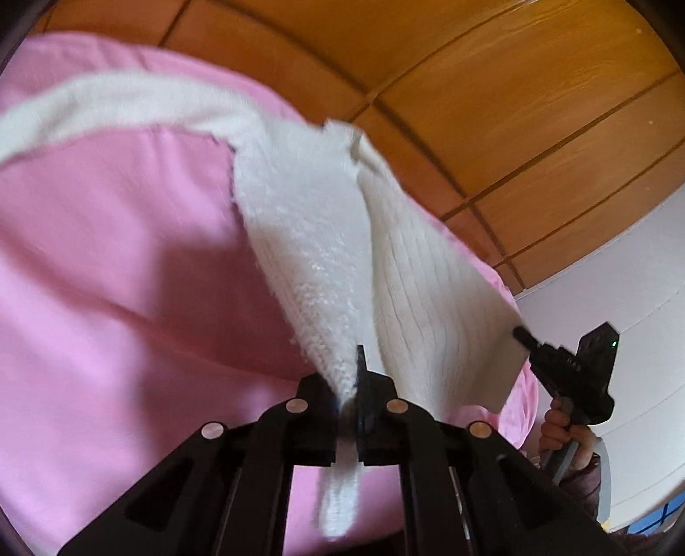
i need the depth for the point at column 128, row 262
0.15 m, roughly.
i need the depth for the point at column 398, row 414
0.07 m, roughly.
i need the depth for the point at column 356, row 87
0.39 m, roughly.
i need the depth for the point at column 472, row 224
0.71 m, roughly.
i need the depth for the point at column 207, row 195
0.22 m, roughly.
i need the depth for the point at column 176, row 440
0.13 m, roughly.
